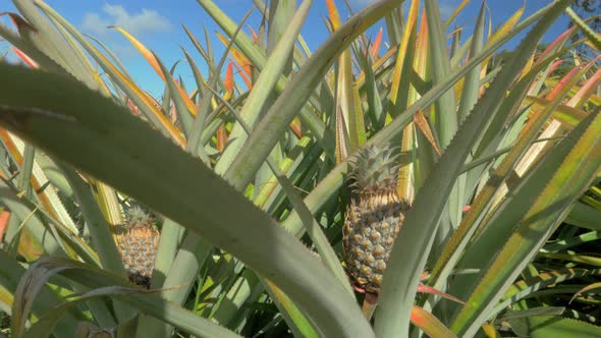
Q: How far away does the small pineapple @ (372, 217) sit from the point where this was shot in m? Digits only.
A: 0.908
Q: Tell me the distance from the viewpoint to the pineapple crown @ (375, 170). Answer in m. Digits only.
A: 0.919
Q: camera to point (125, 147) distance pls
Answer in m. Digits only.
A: 0.427
